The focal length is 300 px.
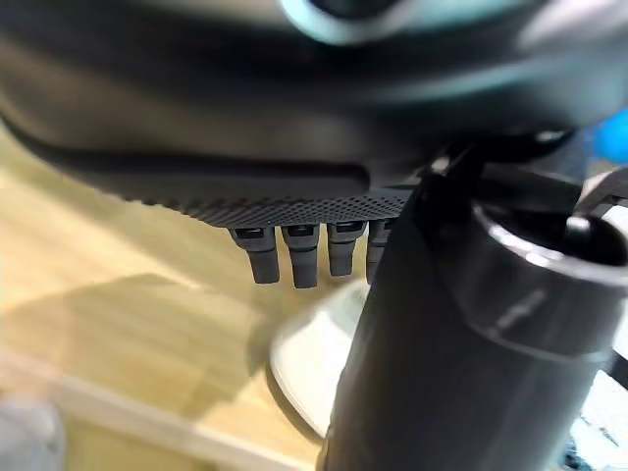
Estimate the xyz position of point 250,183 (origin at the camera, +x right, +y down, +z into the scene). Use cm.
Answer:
(-1.6, -1.3, 6.3)

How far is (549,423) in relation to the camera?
63 mm

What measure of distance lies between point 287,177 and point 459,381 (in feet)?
0.18

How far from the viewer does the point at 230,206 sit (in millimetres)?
78

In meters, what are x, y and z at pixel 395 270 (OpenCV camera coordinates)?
(0.015, 0.005, 0.066)

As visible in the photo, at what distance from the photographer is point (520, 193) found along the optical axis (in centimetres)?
5.2

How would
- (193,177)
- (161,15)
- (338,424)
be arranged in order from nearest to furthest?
(161,15) < (193,177) < (338,424)

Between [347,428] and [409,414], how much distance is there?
0.066 feet

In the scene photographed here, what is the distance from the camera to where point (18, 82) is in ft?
0.14

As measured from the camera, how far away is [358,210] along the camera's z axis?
8.6cm

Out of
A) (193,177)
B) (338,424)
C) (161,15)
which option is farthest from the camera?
(338,424)

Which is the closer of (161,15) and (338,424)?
(161,15)

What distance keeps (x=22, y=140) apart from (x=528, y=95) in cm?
8.8

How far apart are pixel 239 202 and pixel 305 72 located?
0.119 feet

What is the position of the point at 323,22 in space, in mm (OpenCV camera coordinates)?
(-1, -30, 40)

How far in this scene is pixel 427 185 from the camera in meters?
0.06

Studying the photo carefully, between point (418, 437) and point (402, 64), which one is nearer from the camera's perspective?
point (402, 64)

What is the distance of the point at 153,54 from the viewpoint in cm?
4.3

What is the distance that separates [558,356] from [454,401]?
22 millimetres

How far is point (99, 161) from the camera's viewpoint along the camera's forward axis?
5.4 centimetres

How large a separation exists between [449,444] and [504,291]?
40 millimetres

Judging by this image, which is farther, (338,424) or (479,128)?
(338,424)

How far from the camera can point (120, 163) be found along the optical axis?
0.181 feet
